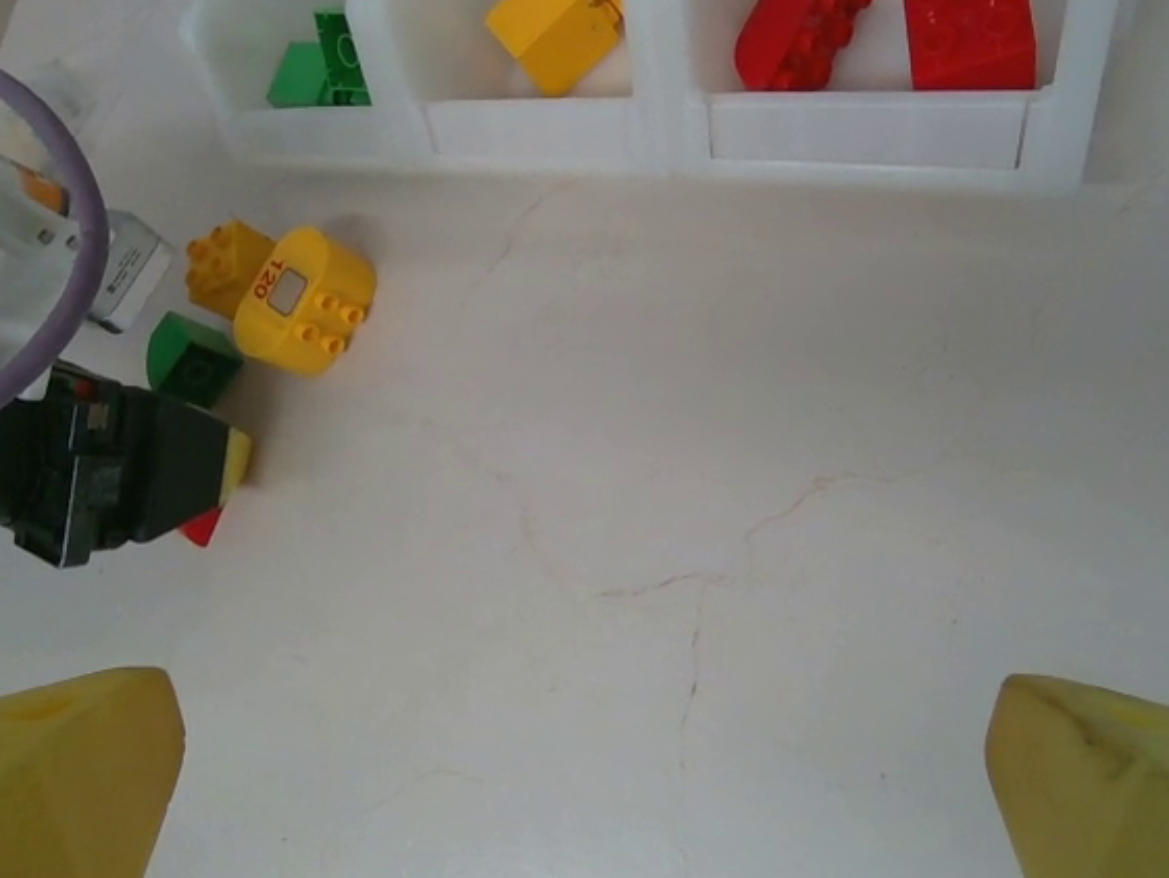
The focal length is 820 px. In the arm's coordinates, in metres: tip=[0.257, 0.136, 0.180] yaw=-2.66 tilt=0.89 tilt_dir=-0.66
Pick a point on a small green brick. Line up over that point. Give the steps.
Small green brick: at (194, 361)
Going straight down, the gripper lands at: (850, 698)
Error right in the image ~ -0.284 m
Error up in the image ~ 0.148 m
Image right, in the arm's axes = (cos(yaw), sin(yaw)) = (cos(-2.66), sin(-2.66)) = (-0.886, -0.463)
Image up, in the arm's axes = (-sin(yaw), cos(yaw)) = (0.463, -0.886)
Move = error right * image right + error up * image up = -0.284 * (-0.886, -0.463) + 0.148 * (0.463, -0.886) = (0.320, 0.000) m
Target = tip + move = (0.257, 0.136) + (0.320, 0.000) = (0.577, 0.136) m
Distance to move = sqrt(0.320**2 + 0.000**2) = 0.320 m
Lined up before the move (within 0.02 m)? 0.320 >= 0.02, so no
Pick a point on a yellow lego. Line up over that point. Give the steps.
Yellow lego: at (307, 303)
Going straight down, the gripper lands at: (850, 698)
Error right in the image ~ -0.202 m
Error up in the image ~ 0.157 m
Image right, in the arm's axes = (cos(yaw), sin(yaw)) = (cos(-2.66), sin(-2.66)) = (-0.886, -0.463)
Image up, in the arm's axes = (-sin(yaw), cos(yaw)) = (0.463, -0.886)
Move = error right * image right + error up * image up = -0.202 * (-0.886, -0.463) + 0.157 * (0.463, -0.886) = (0.252, -0.046) m
Target = tip + move = (0.257, 0.136) + (0.252, -0.046) = (0.509, 0.090) m
Distance to move = sqrt(0.252**2 + (-0.046)**2) = 0.256 m
Lined up before the move (within 0.02 m)? 0.256 >= 0.02, so no
